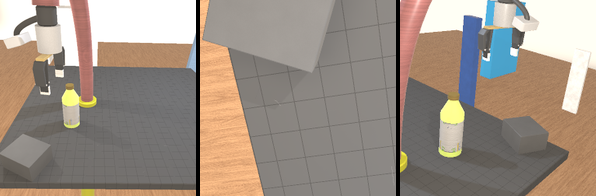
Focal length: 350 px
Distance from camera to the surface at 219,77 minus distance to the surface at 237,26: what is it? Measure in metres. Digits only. 0.99
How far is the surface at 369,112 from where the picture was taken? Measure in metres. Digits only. 0.37
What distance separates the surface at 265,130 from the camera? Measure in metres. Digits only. 0.39
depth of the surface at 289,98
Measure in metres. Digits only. 0.37
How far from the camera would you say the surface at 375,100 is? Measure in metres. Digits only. 0.36
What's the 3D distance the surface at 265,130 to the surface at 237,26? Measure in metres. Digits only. 0.13
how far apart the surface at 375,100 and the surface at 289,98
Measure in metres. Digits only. 0.09
